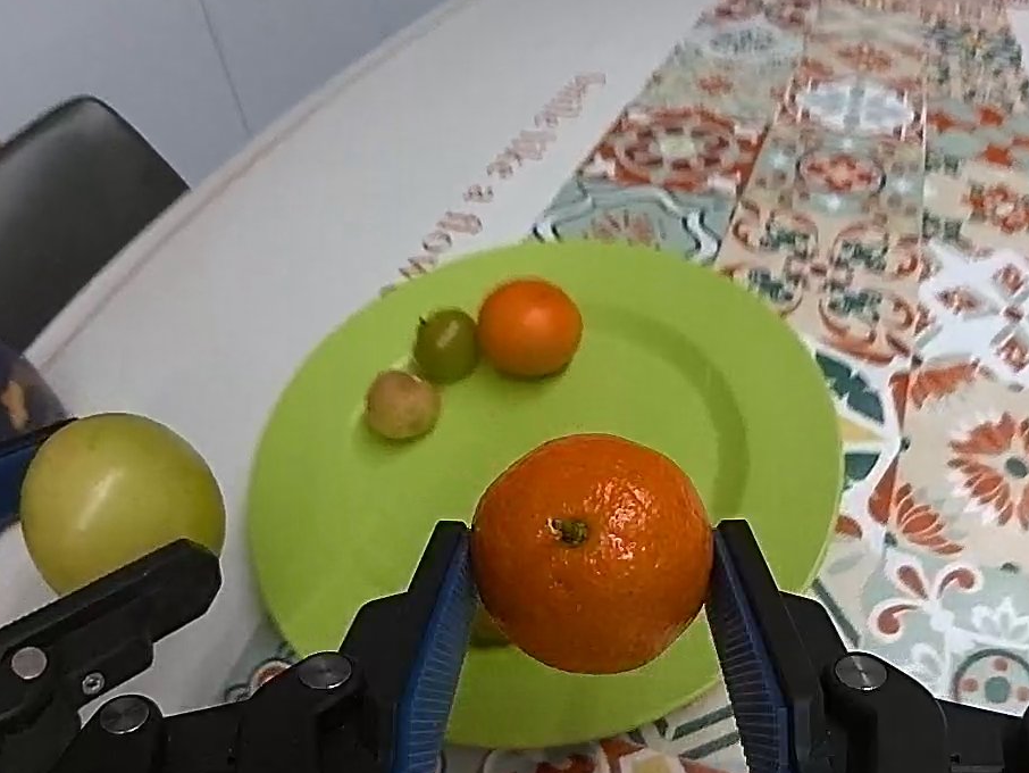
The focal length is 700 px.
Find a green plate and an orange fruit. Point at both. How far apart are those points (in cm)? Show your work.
Green plate: pixel (684, 365), depth: about 27.6 cm
Orange fruit: pixel (590, 534), depth: about 9.7 cm
Offset across the image: about 4.2 cm
Depth offset = 27.6 - 9.7 = 17.9 cm
Straight-line distance = sqrt(offset across the image^2 + depth offset^2) = sqrt(4.2^2 + 17.9^2) = 18.4 cm
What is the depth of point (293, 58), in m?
1.058
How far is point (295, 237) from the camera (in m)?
0.395
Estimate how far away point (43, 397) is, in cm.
27.7
